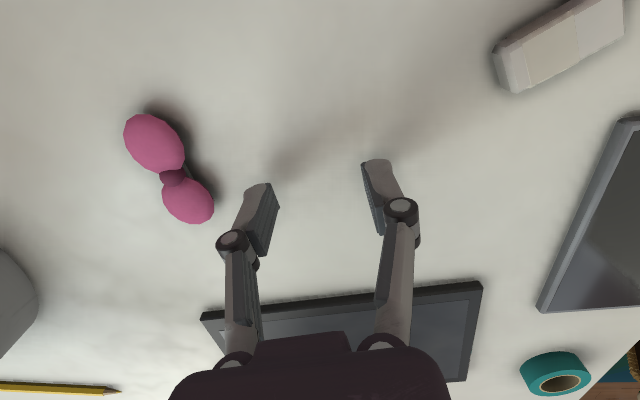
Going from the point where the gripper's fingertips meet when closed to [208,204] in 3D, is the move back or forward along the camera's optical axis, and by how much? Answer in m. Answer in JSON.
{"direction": "forward", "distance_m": 0.020}

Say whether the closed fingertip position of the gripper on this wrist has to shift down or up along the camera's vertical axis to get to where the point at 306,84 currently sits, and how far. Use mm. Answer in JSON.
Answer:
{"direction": "up", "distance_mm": 52}

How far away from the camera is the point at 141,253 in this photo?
0.609 feet

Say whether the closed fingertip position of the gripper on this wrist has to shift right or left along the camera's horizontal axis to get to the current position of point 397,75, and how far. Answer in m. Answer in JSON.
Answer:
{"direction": "right", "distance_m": 0.034}

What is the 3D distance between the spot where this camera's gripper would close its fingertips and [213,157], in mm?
60

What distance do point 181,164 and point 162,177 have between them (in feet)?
0.035

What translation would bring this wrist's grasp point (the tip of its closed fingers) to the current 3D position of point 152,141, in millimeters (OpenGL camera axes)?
(-72, 27, 2)

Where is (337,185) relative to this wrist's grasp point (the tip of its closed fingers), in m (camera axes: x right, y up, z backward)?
(0.010, 0.009, -0.026)

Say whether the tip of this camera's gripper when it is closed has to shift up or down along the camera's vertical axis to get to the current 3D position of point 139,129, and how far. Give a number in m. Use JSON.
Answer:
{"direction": "up", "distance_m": 0.031}

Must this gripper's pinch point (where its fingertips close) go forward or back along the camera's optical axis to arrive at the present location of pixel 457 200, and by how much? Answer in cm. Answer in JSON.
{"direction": "forward", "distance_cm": 3.1}

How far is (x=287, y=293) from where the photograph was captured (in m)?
0.206

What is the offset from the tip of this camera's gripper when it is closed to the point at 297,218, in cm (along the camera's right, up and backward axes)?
(-1.2, -1.0, -3.9)

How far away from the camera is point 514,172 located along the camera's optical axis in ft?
0.494

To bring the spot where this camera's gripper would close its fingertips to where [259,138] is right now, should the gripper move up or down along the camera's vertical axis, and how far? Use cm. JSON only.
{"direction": "up", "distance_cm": 3.1}

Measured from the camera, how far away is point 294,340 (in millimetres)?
63

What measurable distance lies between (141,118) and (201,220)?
0.056 meters

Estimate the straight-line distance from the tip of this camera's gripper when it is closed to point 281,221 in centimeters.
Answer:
4.7

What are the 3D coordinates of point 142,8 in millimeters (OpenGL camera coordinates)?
(-68, 74, -112)

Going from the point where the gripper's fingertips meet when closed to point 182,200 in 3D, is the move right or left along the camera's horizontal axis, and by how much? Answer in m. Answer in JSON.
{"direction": "left", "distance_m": 0.067}
